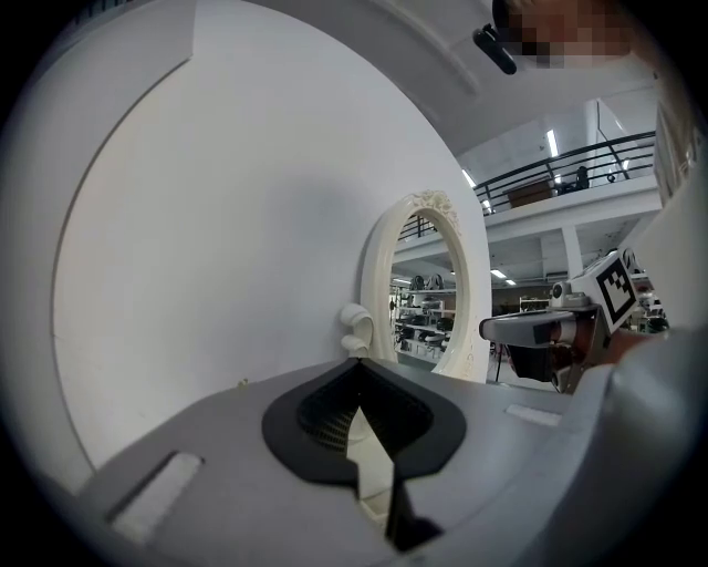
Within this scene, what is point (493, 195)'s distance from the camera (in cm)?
264.6

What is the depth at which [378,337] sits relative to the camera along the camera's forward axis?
0.339 metres

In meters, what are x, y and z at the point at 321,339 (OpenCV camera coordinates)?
(-0.071, 0.122, 0.329)

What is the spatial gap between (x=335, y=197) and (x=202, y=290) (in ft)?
1.102

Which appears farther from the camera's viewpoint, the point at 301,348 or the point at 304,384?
the point at 301,348

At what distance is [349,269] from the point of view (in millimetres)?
379

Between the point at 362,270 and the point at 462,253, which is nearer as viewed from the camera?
the point at 362,270

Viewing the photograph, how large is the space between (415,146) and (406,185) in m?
0.317

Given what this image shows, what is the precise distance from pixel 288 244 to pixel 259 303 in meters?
0.125

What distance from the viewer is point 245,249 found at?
10.41 inches

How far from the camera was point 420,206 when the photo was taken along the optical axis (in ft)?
1.513

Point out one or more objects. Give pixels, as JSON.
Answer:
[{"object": "mirror", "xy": [426, 288]}]

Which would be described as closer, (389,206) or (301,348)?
(301,348)

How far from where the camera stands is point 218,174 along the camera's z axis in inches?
9.30

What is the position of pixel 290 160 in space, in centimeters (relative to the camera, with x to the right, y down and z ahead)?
(-14.8, -27.3, 31.7)

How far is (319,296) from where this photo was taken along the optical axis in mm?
335

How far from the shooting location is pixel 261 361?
261 mm

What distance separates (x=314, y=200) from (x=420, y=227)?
0.378 m
